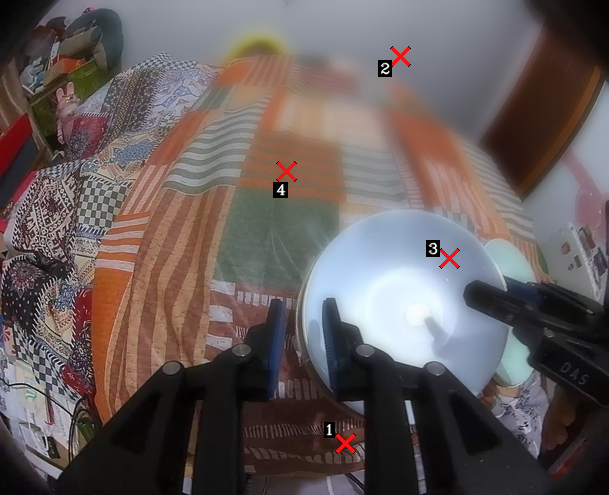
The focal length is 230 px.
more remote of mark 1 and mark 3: mark 3
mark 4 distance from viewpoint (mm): 252
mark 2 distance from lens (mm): 1103
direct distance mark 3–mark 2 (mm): 1696
